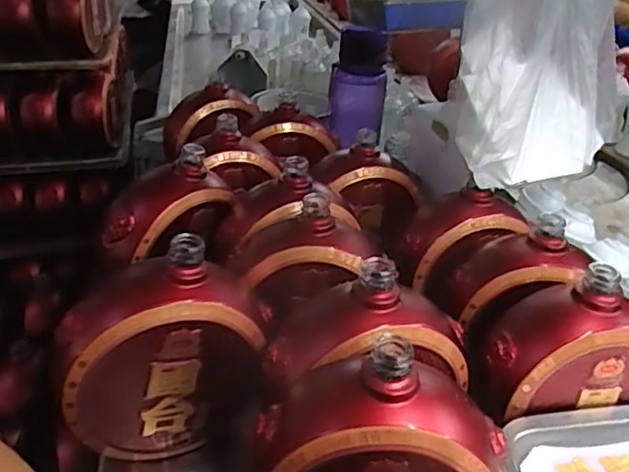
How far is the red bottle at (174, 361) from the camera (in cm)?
40.1
